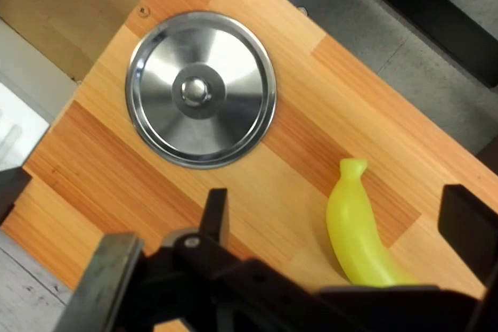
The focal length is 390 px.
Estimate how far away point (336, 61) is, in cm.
24.4
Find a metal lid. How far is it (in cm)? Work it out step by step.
Position in the image: (199, 81)
Opposite edges: (200, 11), (200, 168)
Span in pixels = 168 − 11 = 157 px
True span ≈ 10.0 cm
Distance from the camera = focal length × true span ÷ span in pixels = 390 × 10.0 ÷ 157 = 24.8 cm
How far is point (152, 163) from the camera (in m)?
0.27
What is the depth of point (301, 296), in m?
0.08
